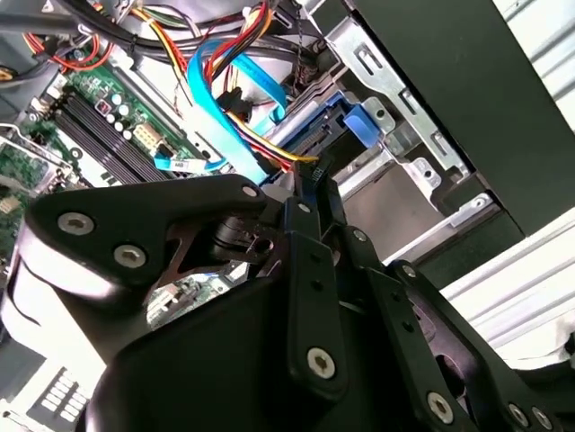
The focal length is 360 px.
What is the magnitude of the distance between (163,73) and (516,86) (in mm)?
257

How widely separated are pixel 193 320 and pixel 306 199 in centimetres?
7.1

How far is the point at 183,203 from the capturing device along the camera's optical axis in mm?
91

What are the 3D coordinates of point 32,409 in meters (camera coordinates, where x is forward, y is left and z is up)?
(0.317, 0.228, -0.176)

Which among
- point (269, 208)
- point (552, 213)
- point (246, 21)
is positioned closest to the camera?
point (269, 208)

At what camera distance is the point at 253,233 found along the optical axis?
0.111 meters

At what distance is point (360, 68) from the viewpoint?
0.439ft

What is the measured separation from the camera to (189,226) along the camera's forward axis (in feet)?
0.303

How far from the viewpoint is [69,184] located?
326 mm

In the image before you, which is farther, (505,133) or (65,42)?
(65,42)

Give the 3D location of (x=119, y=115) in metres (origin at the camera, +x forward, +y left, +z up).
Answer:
(0.296, 0.139, 0.082)

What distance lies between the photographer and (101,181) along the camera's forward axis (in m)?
0.326

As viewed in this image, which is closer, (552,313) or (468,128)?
(468,128)

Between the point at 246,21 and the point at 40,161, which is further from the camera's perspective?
the point at 40,161

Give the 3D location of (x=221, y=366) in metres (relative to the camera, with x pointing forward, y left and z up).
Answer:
(0.063, 0.012, -0.027)

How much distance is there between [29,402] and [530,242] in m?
0.496

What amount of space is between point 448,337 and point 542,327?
383 millimetres

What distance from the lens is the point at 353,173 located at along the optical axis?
167 millimetres

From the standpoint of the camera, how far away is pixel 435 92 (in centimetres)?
13.1

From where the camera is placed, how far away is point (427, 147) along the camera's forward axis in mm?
158

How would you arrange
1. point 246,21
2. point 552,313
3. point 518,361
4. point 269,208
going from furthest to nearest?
point 518,361
point 552,313
point 246,21
point 269,208

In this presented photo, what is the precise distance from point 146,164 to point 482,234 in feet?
0.868

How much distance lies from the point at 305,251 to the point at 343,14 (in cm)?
8.9
